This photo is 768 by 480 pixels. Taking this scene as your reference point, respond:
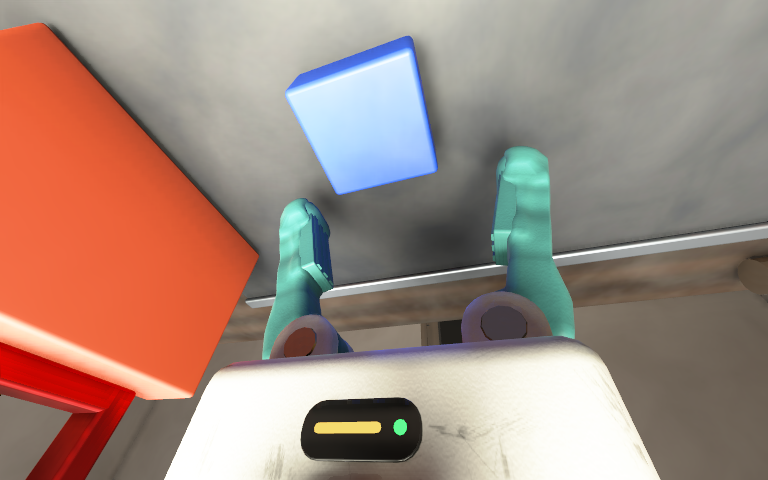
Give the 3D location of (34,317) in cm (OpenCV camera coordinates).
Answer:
(-10.0, 2.2, 8.2)

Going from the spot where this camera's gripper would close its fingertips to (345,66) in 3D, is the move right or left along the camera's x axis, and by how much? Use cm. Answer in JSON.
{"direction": "left", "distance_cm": 2.1}

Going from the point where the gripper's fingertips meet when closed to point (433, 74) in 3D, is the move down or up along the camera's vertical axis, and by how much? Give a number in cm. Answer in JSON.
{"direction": "up", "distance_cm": 4.1}

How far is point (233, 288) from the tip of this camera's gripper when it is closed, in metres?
0.105

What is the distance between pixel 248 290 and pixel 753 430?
242.4cm

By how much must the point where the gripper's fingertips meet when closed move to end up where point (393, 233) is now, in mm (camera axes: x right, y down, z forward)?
(-3, 15, 42)

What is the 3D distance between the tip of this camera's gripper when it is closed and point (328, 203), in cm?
4.7

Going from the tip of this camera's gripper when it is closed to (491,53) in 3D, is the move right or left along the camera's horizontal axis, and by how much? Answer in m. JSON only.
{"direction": "right", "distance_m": 0.029}

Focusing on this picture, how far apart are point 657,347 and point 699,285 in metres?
2.180

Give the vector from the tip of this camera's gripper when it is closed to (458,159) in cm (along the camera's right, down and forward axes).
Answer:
(2.5, -1.7, 0.7)

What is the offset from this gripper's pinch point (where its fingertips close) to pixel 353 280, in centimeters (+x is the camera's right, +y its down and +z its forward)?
(-2.9, 4.7, 7.6)

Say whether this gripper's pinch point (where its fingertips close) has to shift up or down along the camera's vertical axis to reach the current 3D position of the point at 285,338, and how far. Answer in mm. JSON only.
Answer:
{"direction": "down", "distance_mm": 45}

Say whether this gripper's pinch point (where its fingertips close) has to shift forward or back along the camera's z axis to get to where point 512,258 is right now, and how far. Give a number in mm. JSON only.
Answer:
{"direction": "back", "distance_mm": 45}

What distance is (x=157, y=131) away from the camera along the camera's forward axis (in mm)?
126

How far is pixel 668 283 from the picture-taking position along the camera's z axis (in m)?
0.222

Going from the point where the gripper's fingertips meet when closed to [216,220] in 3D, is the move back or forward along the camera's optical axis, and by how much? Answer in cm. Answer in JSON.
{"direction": "forward", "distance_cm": 3.0}

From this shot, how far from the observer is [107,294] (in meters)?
0.100

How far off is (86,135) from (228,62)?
0.056 m

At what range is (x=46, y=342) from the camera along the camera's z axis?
8.6 centimetres

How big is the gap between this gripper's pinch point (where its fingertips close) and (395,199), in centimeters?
2.5
